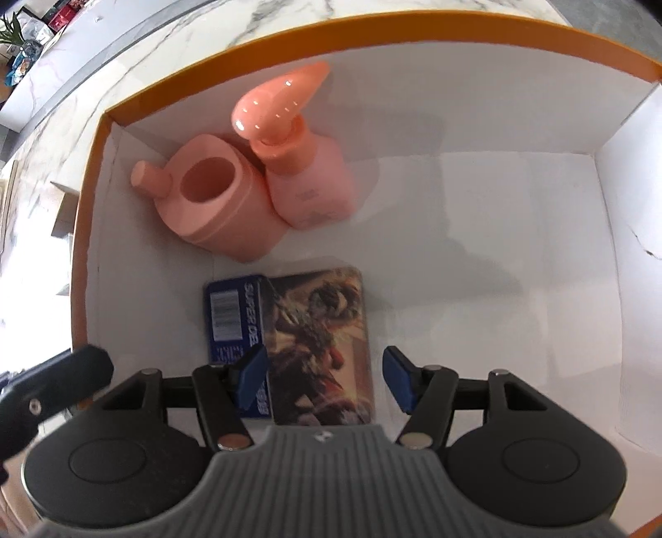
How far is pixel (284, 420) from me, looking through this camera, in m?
about 0.153 metres

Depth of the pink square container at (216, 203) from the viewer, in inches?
about 5.1 inches

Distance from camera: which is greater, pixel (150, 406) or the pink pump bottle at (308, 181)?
the pink pump bottle at (308, 181)

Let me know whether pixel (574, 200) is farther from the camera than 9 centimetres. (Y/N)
Y

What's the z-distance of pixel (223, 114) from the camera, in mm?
about 123 millimetres

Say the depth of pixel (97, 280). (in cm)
about 11.3 centimetres

